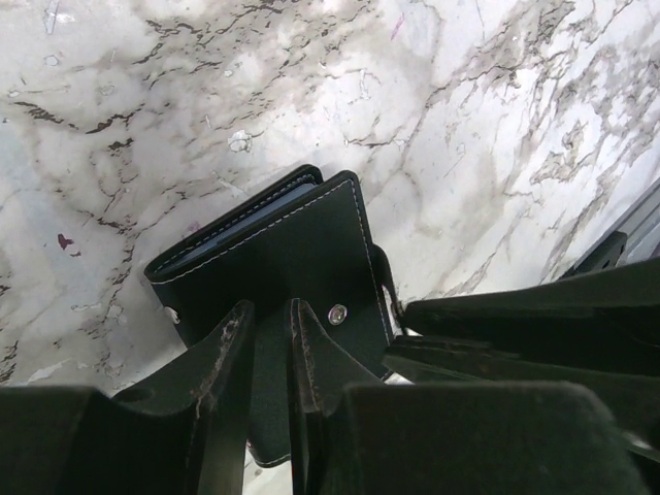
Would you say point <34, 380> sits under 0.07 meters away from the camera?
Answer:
nope
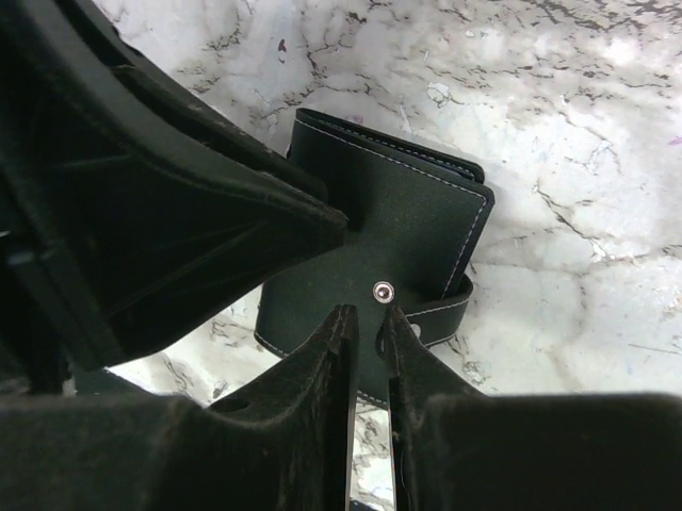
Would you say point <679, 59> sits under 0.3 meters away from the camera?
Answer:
yep
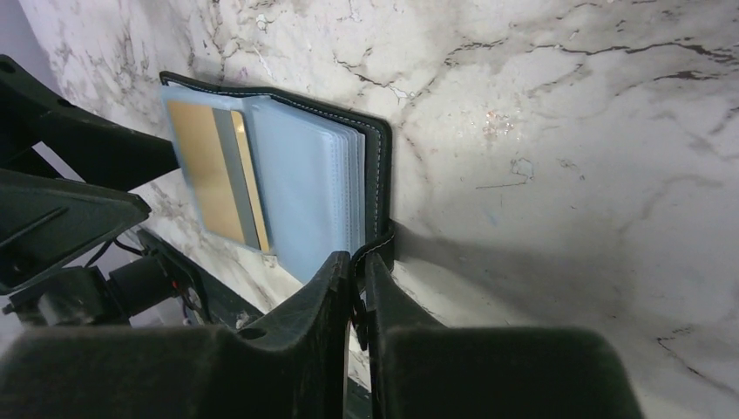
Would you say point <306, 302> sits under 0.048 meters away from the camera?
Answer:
nope
